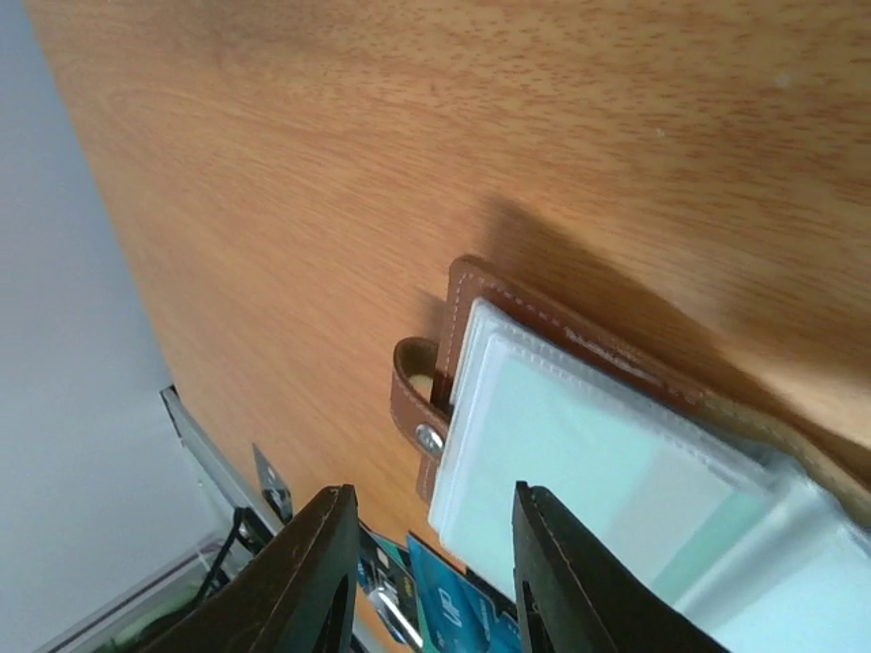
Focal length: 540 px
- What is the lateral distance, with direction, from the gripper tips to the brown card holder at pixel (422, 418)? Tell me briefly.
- That's 0.3cm left.
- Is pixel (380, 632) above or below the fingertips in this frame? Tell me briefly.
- In the frame, pixel (380, 632) is below the fingertips.
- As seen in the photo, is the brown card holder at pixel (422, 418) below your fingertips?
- No.
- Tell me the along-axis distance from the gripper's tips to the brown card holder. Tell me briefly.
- 4.5cm more.
